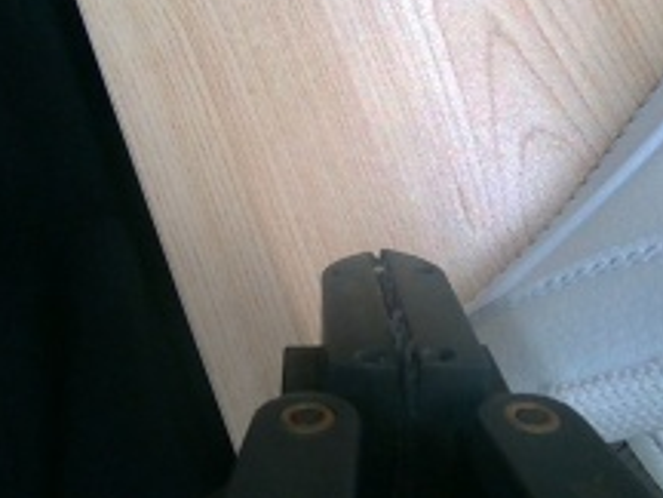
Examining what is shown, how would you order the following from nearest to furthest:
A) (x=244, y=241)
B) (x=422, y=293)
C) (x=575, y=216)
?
(x=422, y=293) → (x=575, y=216) → (x=244, y=241)

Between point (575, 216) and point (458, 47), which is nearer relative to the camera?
point (575, 216)

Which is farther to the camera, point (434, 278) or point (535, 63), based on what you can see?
point (535, 63)

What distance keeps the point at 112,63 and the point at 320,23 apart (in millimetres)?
57

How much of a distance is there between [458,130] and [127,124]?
3.42 inches

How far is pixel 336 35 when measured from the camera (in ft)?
0.58

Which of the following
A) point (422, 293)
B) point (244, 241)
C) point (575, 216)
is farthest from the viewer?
point (244, 241)

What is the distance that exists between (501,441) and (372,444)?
0.02 m

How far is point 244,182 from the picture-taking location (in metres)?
0.17

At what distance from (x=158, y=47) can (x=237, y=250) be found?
0.193 feet

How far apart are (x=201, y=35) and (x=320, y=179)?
0.05 m

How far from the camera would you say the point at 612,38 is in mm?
175

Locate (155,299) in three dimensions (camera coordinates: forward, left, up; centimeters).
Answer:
(17.4, 4.6, -1.3)

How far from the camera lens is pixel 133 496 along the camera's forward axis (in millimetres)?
169

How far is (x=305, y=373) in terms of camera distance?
0.296 feet

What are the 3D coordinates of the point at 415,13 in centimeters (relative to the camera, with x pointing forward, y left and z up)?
(17.7, -2.2, 6.2)

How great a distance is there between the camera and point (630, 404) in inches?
4.07

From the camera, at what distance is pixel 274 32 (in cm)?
17.8

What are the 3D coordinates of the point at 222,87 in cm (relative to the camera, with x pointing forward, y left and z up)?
(17.7, 2.9, 4.2)

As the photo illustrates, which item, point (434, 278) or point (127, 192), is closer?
point (434, 278)

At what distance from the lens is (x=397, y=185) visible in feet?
0.56

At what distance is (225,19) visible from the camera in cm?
17.9

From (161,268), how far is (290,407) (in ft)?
0.36
